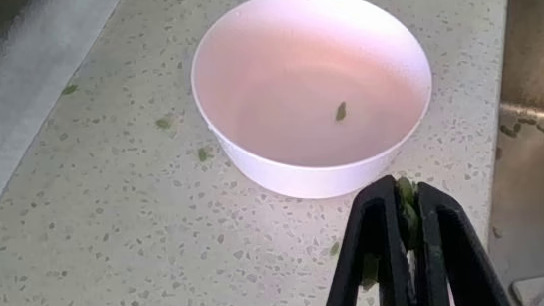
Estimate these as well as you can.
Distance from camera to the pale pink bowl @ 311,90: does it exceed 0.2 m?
yes
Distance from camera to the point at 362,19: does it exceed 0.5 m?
no
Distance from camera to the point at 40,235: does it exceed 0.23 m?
yes
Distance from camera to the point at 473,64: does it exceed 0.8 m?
no
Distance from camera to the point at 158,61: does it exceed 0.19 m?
yes
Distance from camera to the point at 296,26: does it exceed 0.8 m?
no
